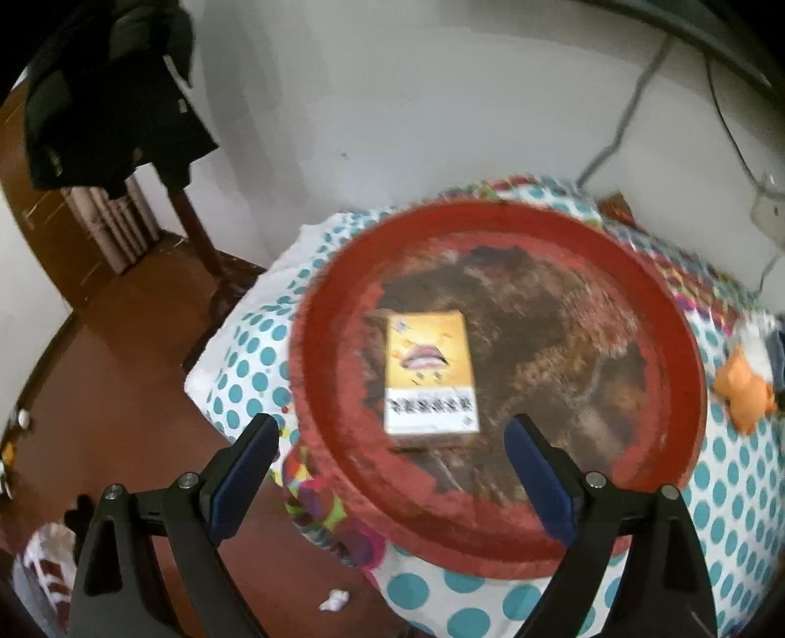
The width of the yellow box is 52 mm.
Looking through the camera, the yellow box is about 177 mm away.
